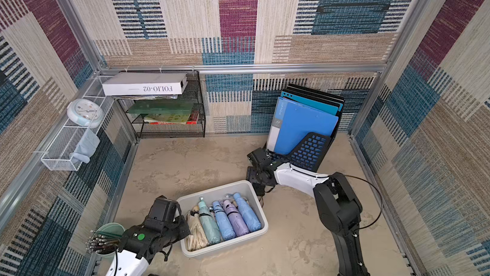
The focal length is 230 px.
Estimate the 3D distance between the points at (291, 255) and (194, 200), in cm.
41.1
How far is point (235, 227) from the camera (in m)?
0.789
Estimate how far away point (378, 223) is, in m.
0.914
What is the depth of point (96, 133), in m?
0.771
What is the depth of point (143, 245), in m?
0.508
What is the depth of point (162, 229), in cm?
57.3
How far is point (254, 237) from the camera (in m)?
0.750
